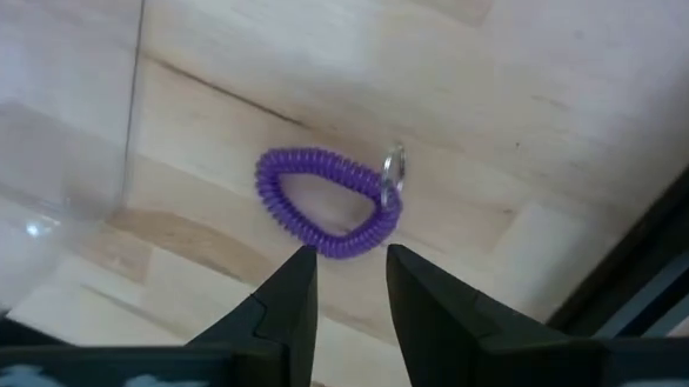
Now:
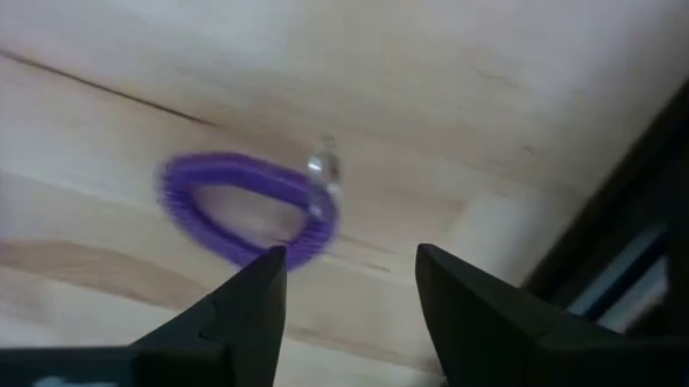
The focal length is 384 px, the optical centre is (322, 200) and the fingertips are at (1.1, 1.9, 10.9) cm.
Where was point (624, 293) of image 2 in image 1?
[668, 311]
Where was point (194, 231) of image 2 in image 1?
[277, 214]
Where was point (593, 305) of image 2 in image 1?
[634, 319]
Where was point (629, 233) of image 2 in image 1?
[666, 255]
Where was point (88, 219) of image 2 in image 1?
[194, 196]
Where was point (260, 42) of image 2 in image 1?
[352, 62]
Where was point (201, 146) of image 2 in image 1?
[295, 142]
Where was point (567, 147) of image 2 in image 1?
[615, 167]
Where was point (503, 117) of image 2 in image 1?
[555, 135]
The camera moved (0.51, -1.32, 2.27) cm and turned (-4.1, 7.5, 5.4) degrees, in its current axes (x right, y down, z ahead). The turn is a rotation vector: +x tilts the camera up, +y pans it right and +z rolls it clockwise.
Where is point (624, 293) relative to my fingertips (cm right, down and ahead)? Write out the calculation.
In image 1: (668, 311)
Lens distortion: small
With the camera's turn undone = (668, 311) rotated by (4.1, -7.5, -5.4) degrees = (589, 245)
Disparity in y = 245 - 293 = -48 px
Pixels from centre = 245 - 200 = 45 px
Depth = (focal length * move down - pixels from centre * move ahead) / disparity = (384 * (-1.32) - 45 * 2.27) / (-48) = (-506.88 - 102.15) / (-48) = -609.03 / (-48) = 12.7 cm
Right of the camera ~ 10.2 cm
Down from the camera ~ 3.1 cm
From the fingertips = (right, down, depth) - fingertips = (10.2, 3.1, 12.7) - (1.1, 1.9, 10.9) = (9.1, 1.2, 1.8) cm
Between the fingers? no
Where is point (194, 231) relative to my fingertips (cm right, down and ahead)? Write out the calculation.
In image 1: (277, 214)
Lens distortion: small
With the camera's turn undone = (277, 214) rotated by (4.1, -7.5, -5.4) degrees = (225, 193)
Disparity in y = 193 - 231 = -38 px
Pixels from centre = 193 - 200 = -7 px
Depth = (focal length * move down - pixels from centre * move ahead) / disparity = (384 * (-1.32) - (-7) * 2.27) / (-38) = (-506.88 - (-15.89)) / (-38) = -490.99 / (-38) = 12.9 cm
Right of the camera = (x - centre x) * depth / focal length = (194 - 322) * 12.9 / 384 = -4.3 cm
Down from the camera = (y - centre y) * depth / focal length = (231 - 200) * 12.9 / 384 = 1.0 cm
From the fingertips = (right, down, depth) - fingertips = (-4.3, 1.0, 12.9) - (1.1, 1.9, 10.9) = (-5.4, -0.9, 2.0) cm
Between the fingers? no
